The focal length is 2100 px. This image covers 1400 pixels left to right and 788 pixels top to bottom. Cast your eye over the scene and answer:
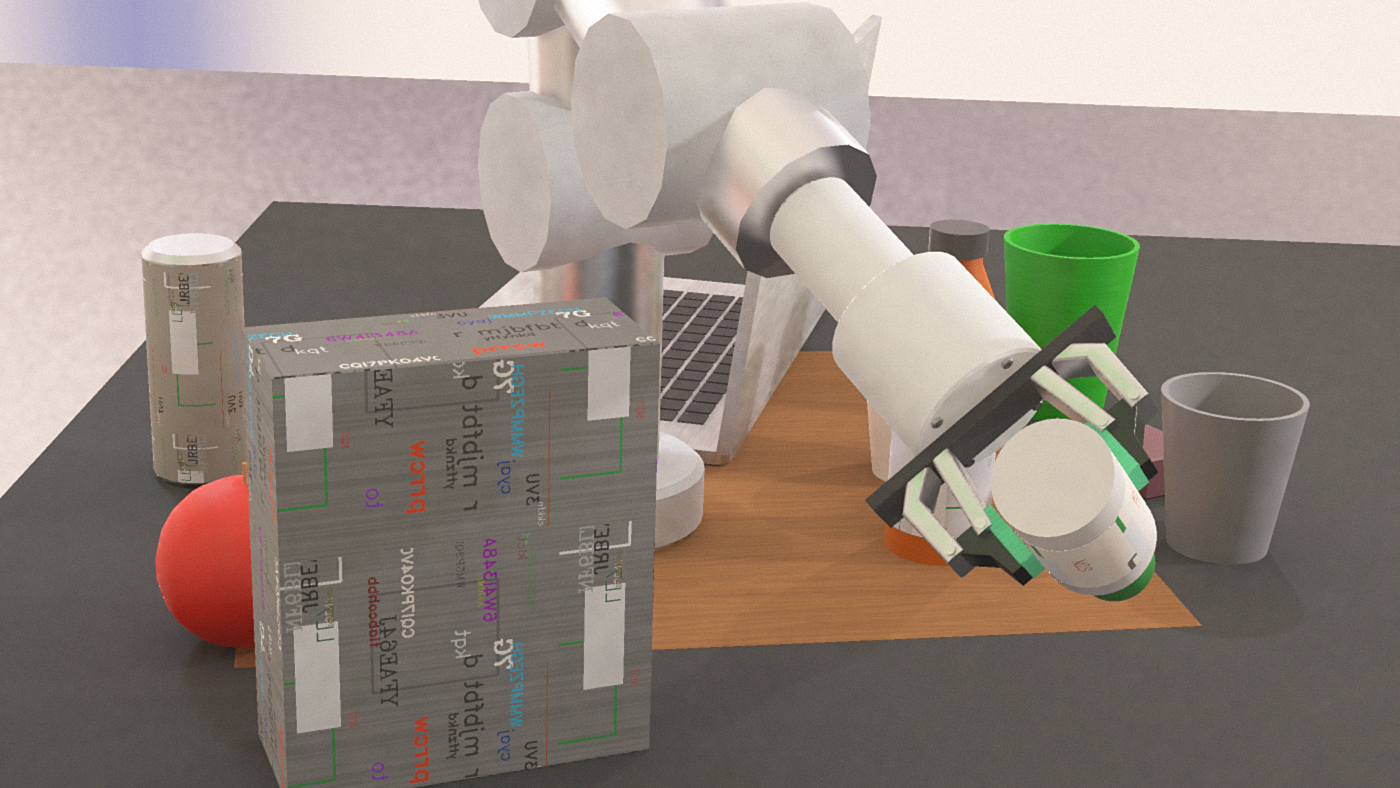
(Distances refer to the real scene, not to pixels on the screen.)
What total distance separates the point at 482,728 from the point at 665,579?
21.8cm

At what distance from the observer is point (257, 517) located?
85.1cm

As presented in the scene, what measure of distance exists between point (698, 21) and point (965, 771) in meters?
0.336

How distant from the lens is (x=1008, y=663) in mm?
994

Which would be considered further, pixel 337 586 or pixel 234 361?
pixel 234 361

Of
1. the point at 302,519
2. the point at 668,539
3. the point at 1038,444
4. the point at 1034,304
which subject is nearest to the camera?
the point at 1038,444

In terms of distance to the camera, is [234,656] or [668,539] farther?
[668,539]

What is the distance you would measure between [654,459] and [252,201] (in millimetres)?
3641

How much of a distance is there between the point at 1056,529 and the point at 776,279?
1.772 feet

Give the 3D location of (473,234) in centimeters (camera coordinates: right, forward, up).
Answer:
(-18.2, 168.7, 12.8)

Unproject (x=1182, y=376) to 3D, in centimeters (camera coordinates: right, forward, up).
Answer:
(26.1, 113.7, 0.9)

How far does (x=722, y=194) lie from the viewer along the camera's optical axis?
0.853 meters

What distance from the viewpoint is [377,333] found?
2.761 ft

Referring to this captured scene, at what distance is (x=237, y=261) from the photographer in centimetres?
114.0

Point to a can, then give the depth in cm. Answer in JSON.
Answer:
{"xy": [195, 357], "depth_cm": 113.6}

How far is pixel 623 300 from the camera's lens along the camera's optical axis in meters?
1.071

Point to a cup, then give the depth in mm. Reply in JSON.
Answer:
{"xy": [1227, 462], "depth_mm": 1086}

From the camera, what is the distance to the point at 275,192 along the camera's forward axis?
14.553 ft

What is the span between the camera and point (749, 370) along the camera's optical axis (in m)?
1.216
